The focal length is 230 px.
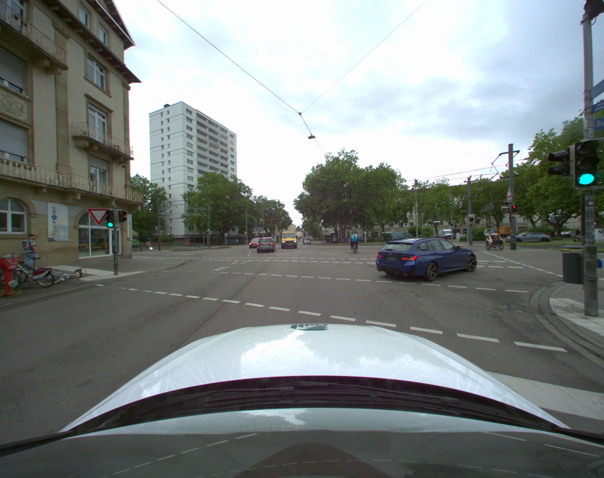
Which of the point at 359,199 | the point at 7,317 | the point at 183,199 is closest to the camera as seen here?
the point at 7,317

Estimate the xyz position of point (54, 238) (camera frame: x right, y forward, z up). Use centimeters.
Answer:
(-1457, 1364, 5)

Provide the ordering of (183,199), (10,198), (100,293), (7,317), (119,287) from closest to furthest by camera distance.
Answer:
(7,317) → (100,293) → (119,287) → (10,198) → (183,199)

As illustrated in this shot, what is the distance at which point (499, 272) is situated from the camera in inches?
338

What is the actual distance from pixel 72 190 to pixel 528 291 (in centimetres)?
2179

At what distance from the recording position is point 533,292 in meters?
6.03

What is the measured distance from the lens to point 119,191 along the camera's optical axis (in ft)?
61.2

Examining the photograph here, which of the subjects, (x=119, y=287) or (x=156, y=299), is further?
(x=119, y=287)

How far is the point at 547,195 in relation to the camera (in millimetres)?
43235

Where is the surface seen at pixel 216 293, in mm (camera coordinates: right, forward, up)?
(-2444, 6557, -1538)

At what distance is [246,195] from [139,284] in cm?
6641

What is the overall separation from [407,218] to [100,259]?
259 ft

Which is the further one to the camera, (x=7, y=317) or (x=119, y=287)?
(x=119, y=287)

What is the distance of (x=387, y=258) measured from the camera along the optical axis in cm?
783

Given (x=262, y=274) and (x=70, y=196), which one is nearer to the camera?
(x=262, y=274)

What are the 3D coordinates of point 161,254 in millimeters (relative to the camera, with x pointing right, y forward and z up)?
(-17256, 28150, -1886)

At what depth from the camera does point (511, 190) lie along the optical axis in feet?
51.4

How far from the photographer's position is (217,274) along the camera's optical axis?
1013cm

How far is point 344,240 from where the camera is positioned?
51.1m

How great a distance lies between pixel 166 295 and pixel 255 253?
16.5 m

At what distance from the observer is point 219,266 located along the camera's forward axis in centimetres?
1358

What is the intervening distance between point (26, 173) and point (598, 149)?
71.1ft

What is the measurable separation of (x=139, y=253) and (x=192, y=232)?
4771 cm
